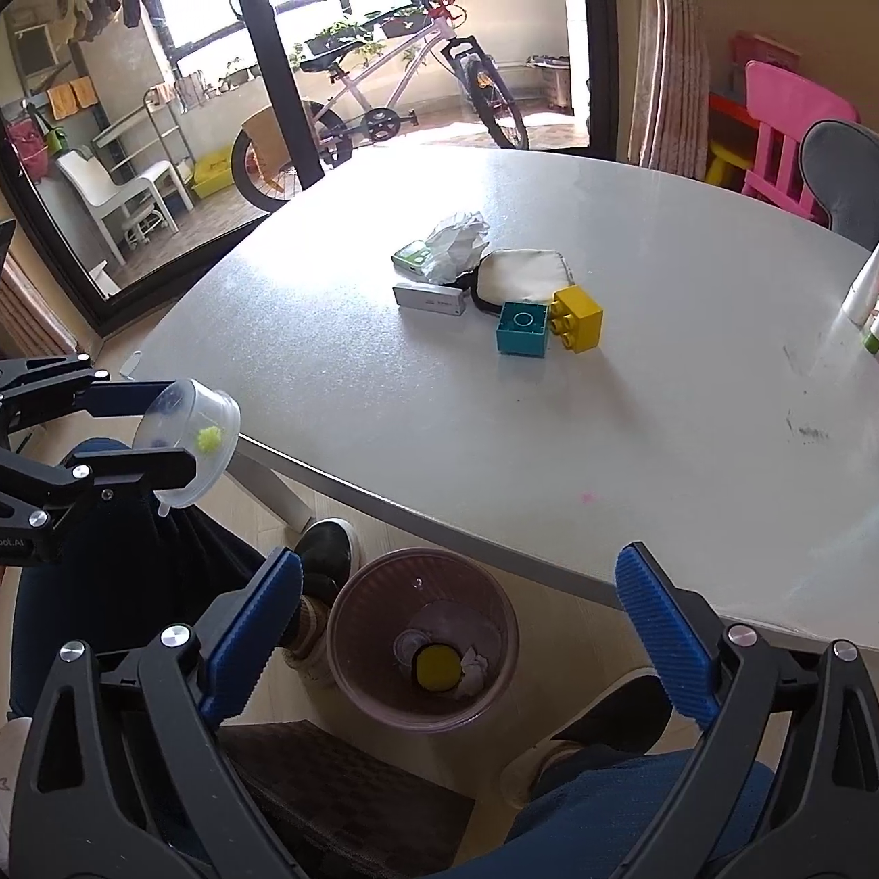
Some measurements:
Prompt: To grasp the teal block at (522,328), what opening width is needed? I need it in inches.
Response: 1.3 in

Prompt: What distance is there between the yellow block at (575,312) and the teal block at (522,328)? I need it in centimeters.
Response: 3.6 cm

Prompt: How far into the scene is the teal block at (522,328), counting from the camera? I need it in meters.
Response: 0.262 m

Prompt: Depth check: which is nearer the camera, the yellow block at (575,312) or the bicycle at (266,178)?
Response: the yellow block

